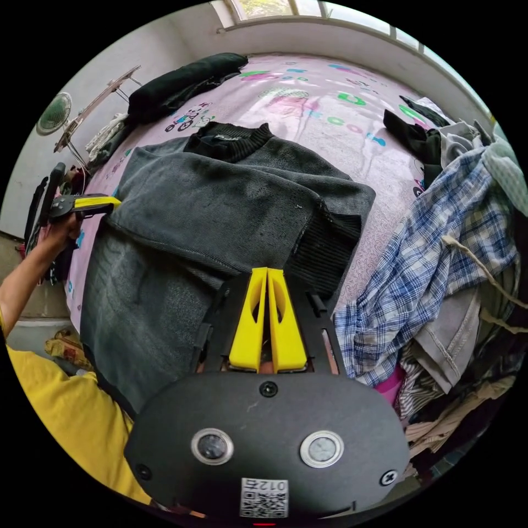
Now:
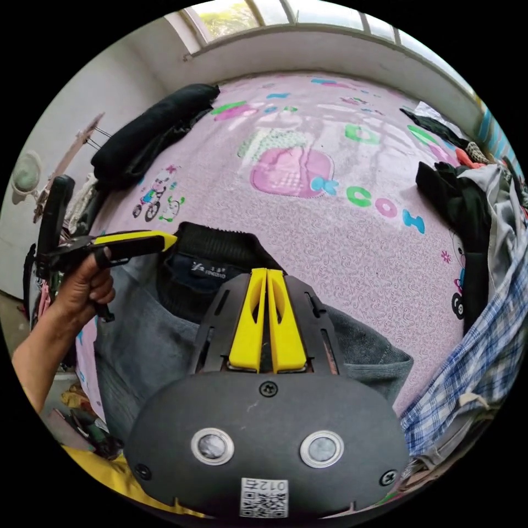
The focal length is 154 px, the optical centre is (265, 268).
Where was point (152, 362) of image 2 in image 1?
[163, 192]
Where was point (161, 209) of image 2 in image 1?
[194, 123]
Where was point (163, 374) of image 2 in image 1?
[170, 198]
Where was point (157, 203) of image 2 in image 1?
[190, 121]
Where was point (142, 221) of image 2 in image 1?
[174, 132]
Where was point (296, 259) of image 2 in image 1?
[288, 138]
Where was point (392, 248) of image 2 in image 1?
[355, 145]
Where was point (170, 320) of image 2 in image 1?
[195, 156]
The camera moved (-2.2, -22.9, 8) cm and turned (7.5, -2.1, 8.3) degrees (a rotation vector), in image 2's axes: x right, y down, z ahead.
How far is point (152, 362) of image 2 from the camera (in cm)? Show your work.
Match in image 1: (163, 192)
Lens distortion: too large to triangulate
Depth by eye ≈ 17.4 cm
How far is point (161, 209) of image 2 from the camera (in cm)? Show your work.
Match in image 1: (194, 123)
Lens distortion: too large to triangulate
Depth by eye ≈ 29.6 cm
